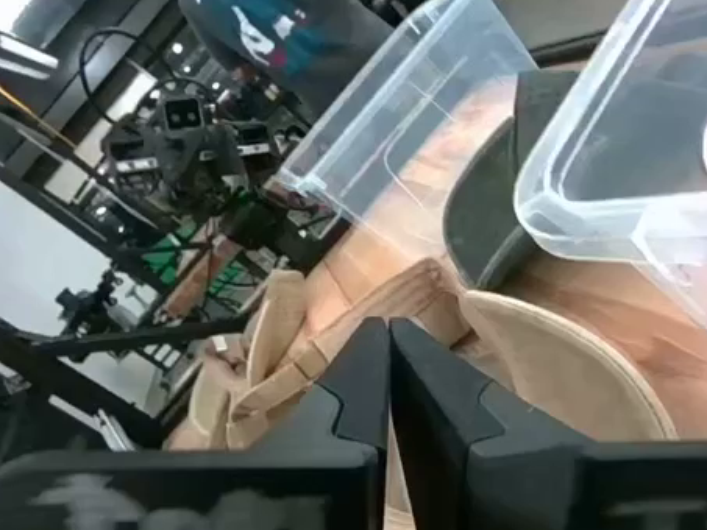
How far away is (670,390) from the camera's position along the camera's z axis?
23.6 cm

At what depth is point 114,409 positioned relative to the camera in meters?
0.744

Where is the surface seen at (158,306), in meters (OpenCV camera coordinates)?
(-0.725, 0.153, 1.876)

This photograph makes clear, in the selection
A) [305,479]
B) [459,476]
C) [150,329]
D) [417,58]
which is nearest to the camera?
[305,479]

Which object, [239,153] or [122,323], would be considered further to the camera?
[122,323]

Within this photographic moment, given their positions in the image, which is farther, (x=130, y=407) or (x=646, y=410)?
(x=130, y=407)

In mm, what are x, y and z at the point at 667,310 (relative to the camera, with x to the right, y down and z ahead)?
(163, 24, 264)

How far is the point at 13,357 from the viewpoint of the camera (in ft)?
2.245

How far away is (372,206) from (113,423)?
538mm

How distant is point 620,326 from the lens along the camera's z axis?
0.916 ft

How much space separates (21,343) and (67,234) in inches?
75.26

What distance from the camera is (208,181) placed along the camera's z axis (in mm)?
579

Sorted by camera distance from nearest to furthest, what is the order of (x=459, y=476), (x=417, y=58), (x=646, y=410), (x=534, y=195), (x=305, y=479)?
1. (x=305, y=479)
2. (x=459, y=476)
3. (x=534, y=195)
4. (x=646, y=410)
5. (x=417, y=58)

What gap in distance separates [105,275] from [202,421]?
1.921 meters

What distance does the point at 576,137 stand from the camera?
156 millimetres

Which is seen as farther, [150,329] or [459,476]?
[150,329]

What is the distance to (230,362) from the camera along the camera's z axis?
0.694m

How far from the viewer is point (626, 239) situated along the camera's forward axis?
0.394 feet

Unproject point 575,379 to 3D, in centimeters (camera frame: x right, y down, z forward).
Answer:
(10.3, 5.3, 23.7)

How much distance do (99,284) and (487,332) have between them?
2182 millimetres

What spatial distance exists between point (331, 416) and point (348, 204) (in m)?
0.388

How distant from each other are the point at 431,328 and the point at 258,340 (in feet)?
0.946

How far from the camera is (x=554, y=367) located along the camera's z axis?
0.246m
